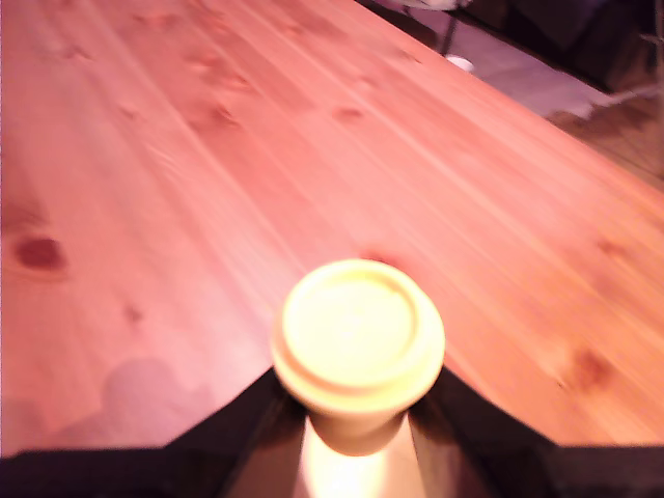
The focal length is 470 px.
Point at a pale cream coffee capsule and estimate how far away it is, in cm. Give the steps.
Position in the image: (358, 339)
Edges: (286, 299), (418, 399)
Apparent size = √((418 − 286)² + (399 − 299)²) = 166 px
Actual size ≈ 3.3 cm
Distance from the camera = focal length × actual size ÷ apparent size = 470 × 3.3 ÷ 166 = 9.3 cm
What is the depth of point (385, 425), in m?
0.100
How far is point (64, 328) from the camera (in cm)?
29.2
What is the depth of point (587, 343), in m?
0.327
